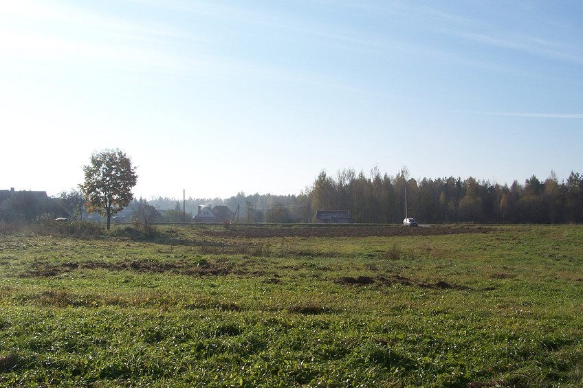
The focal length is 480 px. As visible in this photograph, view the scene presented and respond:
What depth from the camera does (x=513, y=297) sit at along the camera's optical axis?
13.7 meters

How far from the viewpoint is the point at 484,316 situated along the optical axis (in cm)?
1011

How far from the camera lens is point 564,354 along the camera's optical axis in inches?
294

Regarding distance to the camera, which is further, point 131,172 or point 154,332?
point 131,172

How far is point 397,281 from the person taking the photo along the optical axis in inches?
651

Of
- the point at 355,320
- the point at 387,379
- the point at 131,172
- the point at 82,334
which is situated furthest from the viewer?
the point at 131,172

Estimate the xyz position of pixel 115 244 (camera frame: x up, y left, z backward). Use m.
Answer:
(-3.54, 12.39, -34.09)

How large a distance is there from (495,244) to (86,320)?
122 feet

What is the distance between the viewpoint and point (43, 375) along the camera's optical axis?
20.1 feet

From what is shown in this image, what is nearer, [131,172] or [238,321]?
[238,321]

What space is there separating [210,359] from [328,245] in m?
32.8

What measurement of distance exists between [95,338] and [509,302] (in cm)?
1026

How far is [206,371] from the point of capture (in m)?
6.37

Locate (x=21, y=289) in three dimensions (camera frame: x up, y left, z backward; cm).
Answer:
(-248, 699, -1252)

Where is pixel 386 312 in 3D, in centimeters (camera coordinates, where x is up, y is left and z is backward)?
(-255, -206, -1044)

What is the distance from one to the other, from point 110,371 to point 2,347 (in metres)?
1.91

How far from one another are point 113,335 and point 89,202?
47437 mm

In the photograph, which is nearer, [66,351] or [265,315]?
[66,351]

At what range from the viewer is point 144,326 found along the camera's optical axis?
803 centimetres

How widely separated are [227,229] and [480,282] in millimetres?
50644

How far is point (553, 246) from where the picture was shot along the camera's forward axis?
120ft

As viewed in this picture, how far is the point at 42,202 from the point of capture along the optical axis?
79.9m

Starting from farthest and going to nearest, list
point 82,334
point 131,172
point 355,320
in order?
point 131,172 → point 355,320 → point 82,334
